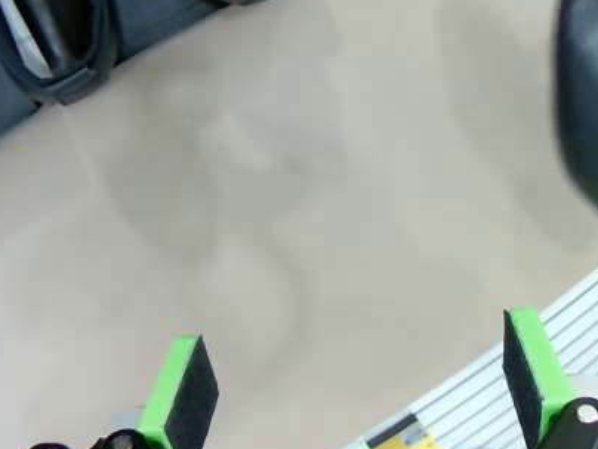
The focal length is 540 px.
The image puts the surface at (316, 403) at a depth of 47.4 centimeters.
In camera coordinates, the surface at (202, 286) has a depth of 43.2 centimeters.
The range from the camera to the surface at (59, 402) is 42.6 centimeters.
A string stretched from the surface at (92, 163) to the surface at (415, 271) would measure 28.7 centimeters.
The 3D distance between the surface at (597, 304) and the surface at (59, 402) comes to 69.5 centimeters.
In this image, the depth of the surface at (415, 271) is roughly 46.7 centimeters.
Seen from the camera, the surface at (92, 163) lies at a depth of 39.5 centimeters.
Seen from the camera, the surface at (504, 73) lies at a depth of 44.8 centimeters.
